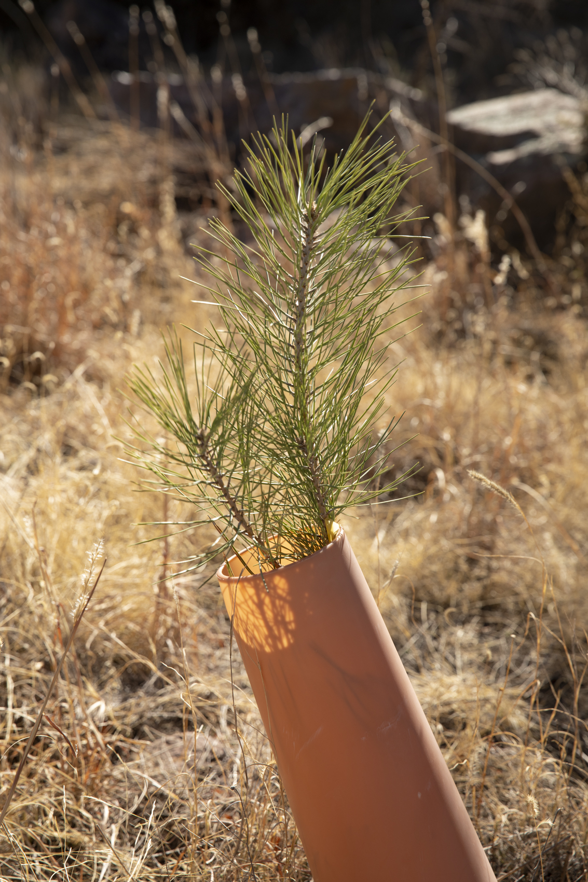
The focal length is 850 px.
1. Depth-wise, which is further back, the brown stem seen at (x=299, y=355) or the rock seen at (x=521, y=154)?
The rock.
2. I'd like the distance from the camera to the pine seedling. Report lengths in inches.
Around 24 inches.
